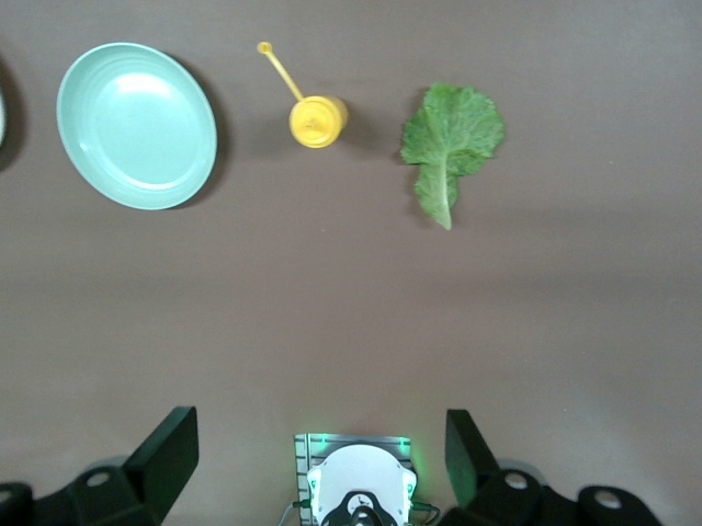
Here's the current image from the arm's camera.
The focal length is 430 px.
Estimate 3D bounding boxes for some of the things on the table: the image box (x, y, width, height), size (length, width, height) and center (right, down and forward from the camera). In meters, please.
- green lettuce leaf: [400, 84, 105, 145]; [0.150, 0.108, 0.032]; [0.116, -0.141, 0.522] m
- turquoise plate: [57, 43, 160, 166]; [0.198, 0.196, 0.017]; [-0.273, -0.171, 0.545] m

